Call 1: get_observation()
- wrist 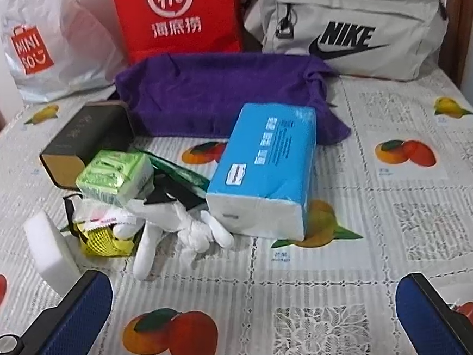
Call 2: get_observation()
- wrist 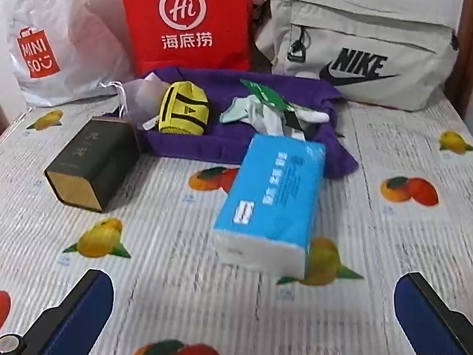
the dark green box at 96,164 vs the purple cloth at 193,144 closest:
dark green box
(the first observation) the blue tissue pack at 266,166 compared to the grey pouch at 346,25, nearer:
blue tissue pack
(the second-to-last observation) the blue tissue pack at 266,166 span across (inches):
3.5
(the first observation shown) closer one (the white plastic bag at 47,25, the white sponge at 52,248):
white sponge
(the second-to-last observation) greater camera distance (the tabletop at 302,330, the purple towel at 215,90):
purple towel
